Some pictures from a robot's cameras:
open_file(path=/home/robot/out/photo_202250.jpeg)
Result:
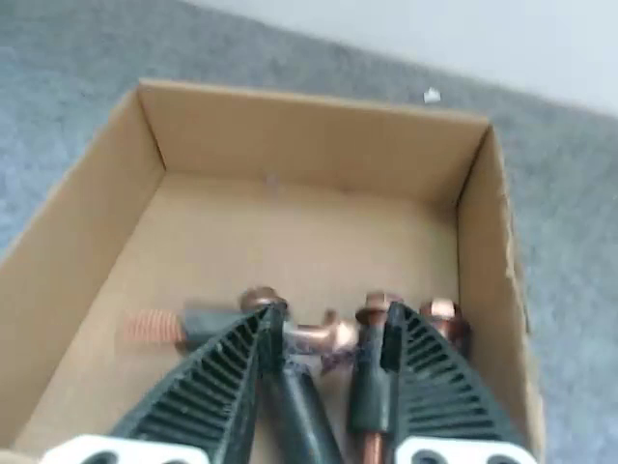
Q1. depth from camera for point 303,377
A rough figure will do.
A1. 142 mm

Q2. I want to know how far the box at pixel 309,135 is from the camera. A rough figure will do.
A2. 185 mm

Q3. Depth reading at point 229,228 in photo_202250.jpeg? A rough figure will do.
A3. 199 mm

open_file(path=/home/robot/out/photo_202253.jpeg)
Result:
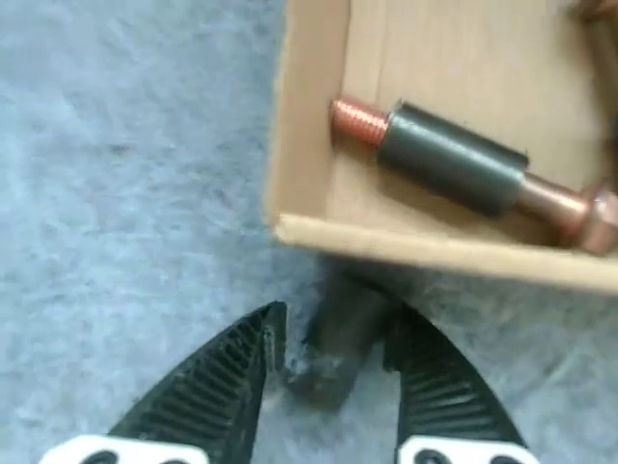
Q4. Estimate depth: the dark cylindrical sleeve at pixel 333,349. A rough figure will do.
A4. 112 mm

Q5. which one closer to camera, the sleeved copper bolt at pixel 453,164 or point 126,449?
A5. point 126,449

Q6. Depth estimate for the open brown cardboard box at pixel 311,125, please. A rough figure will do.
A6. 101 mm

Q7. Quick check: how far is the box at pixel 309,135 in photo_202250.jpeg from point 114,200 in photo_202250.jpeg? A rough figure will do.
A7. 86 mm

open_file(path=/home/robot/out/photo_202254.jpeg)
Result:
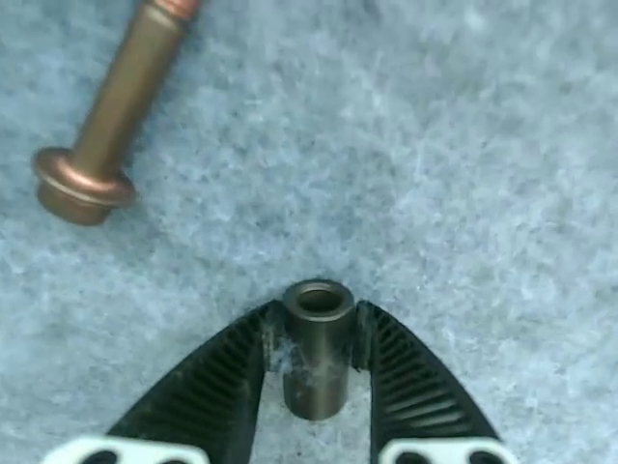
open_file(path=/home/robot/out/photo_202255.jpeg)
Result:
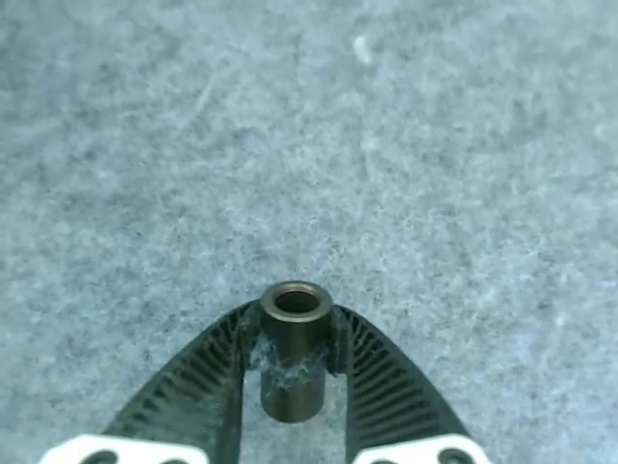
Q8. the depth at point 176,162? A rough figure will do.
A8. 148 mm

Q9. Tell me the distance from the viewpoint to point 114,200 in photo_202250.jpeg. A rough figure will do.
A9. 181 mm

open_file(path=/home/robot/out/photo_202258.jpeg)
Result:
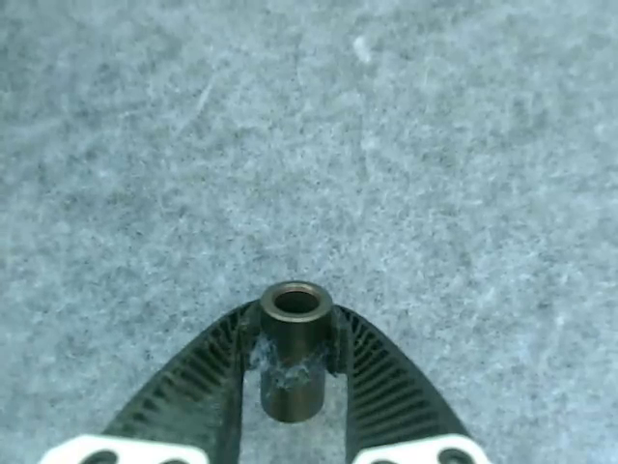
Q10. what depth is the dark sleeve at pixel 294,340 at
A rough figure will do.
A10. 108 mm

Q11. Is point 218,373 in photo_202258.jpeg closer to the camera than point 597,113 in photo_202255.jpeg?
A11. yes

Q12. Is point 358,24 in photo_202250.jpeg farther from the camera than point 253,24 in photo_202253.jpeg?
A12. yes

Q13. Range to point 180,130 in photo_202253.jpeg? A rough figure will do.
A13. 133 mm

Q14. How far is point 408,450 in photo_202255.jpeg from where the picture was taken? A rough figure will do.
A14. 74 mm

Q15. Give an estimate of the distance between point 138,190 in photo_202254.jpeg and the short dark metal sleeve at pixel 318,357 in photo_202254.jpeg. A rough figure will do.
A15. 59 mm

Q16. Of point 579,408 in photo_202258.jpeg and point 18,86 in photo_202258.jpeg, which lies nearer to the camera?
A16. point 579,408 in photo_202258.jpeg

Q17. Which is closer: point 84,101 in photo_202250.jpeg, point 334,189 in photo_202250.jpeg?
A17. point 334,189 in photo_202250.jpeg

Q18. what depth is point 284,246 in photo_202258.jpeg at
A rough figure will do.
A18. 144 mm

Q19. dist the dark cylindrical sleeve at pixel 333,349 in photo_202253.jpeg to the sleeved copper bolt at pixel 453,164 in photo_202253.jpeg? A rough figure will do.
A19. 55 mm

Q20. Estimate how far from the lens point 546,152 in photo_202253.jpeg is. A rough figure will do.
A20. 113 mm

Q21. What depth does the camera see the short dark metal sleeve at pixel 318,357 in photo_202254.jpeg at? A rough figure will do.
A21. 107 mm

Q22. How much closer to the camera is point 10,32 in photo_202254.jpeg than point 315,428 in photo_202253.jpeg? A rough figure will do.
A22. 33 mm

